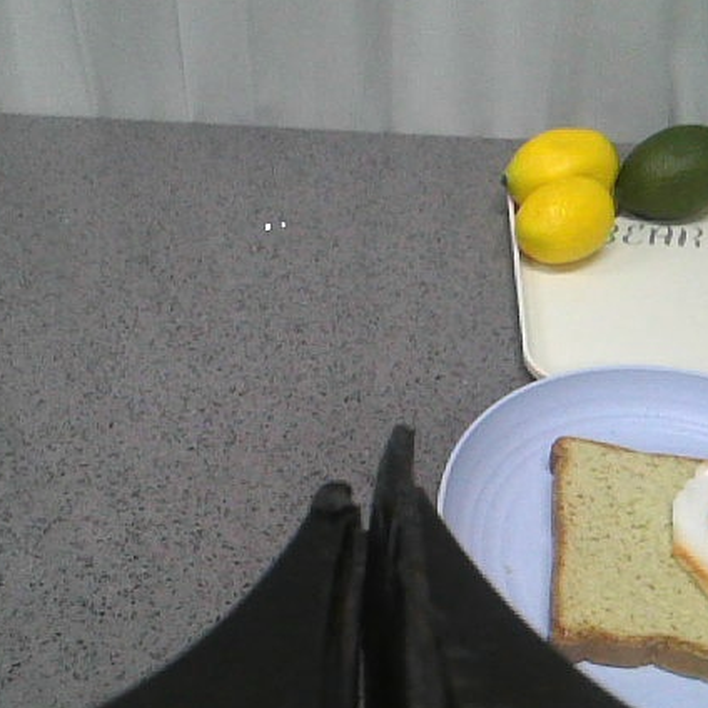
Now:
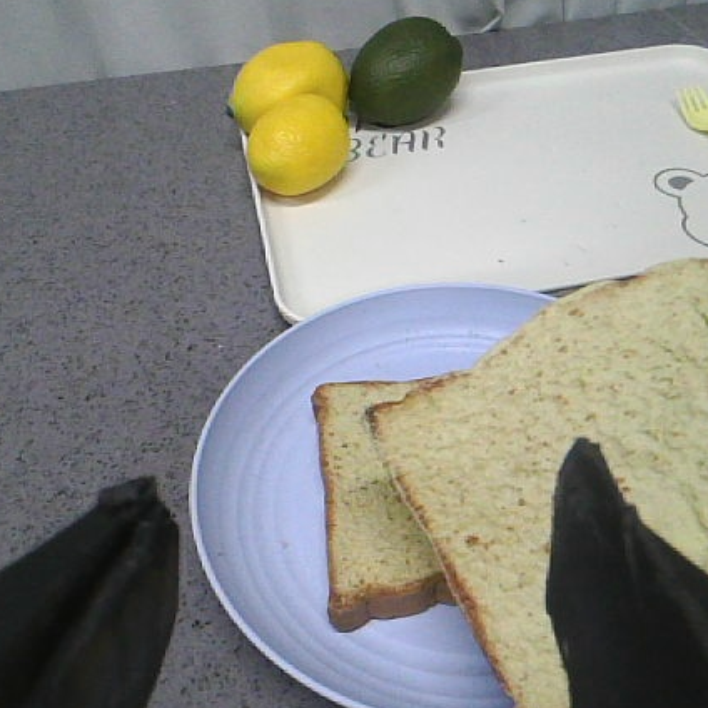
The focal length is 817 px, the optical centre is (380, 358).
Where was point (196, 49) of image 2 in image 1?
[475, 120]
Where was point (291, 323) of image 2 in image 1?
[535, 375]
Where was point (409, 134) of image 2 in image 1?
[667, 229]
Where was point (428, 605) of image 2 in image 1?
[641, 663]
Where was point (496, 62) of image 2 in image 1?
out of view
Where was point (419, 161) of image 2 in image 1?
[675, 255]
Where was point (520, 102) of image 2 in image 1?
out of view
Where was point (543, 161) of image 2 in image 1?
out of view
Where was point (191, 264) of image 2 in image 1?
[447, 305]
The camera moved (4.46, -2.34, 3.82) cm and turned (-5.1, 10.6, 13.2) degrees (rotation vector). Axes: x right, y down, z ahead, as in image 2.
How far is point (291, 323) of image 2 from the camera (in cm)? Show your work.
Match in image 1: (535, 375)
Lens distortion: small
Without the rotation = (535, 375) rotated by (5.1, -10.6, -13.2) degrees = (375, 285)
Shift in x = 375 − 291 = 84 px
Pixels from centre = 375 − 380 = -5 px
Depth = (focal length × move right − pixels from centre × move ahead) ÷ shift = (817 × 4.46 − (-5) × 3.82) ÷ 84 = (3643.82 − (-19.1)) ÷ 84 = 3662.92 ÷ 84 = 43.6 cm
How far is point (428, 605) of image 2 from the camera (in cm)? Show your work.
Match in image 1: (641, 663)
Lens distortion: small
Without the rotation = (641, 663) rotated by (5.1, -10.6, -13.2) degrees = (528, 526)
Shift in x = 528 − 428 = 100 px
Pixels from centre = 528 − 380 = 148 px
Depth = (focal length × move right − pixels from centre × move ahead) ÷ shift = (817 × 4.46 − 148 × 3.82) ÷ 100 = (3643.82 − 565.36) ÷ 100 = 3078.46 ÷ 100 = 30.8 cm
